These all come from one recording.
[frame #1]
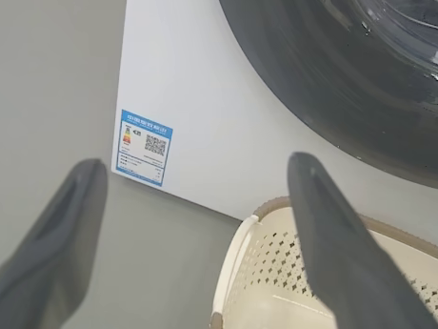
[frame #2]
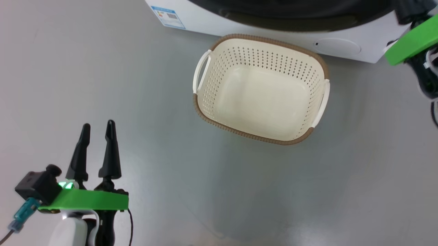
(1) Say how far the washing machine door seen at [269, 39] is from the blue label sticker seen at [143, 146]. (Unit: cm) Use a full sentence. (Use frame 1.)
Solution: The real-world distance between the washing machine door seen at [269, 39] and the blue label sticker seen at [143, 146] is approximately 23.9 cm.
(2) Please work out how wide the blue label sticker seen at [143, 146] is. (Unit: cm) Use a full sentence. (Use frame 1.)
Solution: The blue label sticker seen at [143, 146] is approximately 6.6 cm in width.
